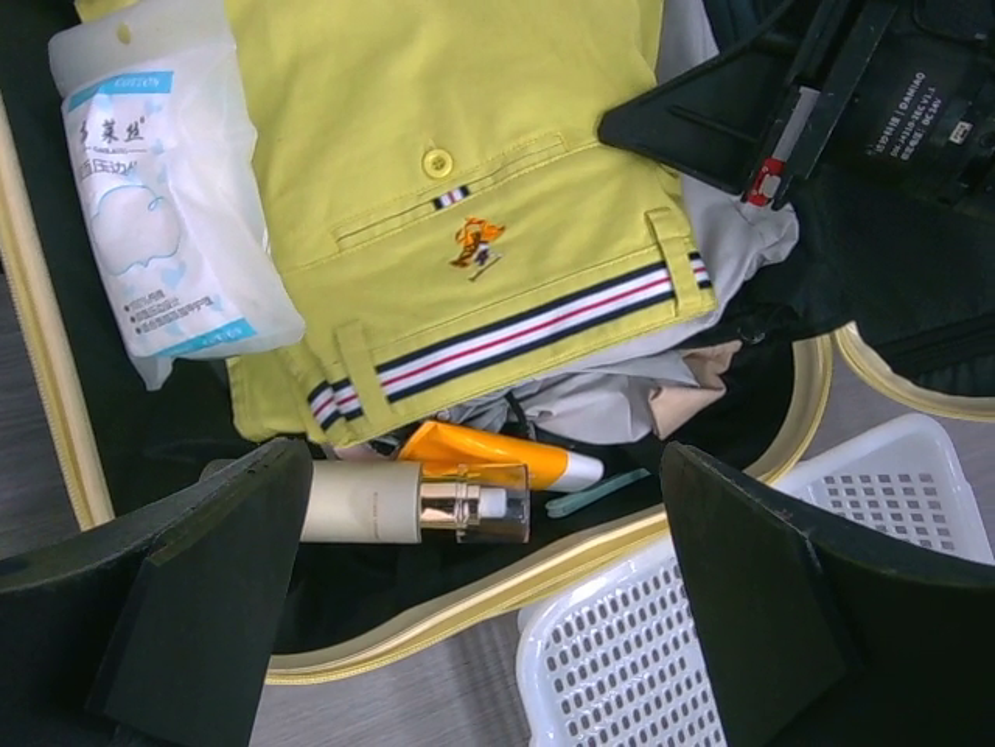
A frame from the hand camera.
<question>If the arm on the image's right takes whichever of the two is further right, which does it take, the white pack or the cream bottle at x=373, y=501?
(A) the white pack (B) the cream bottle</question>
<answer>B</answer>
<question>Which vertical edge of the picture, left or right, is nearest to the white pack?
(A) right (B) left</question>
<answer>B</answer>
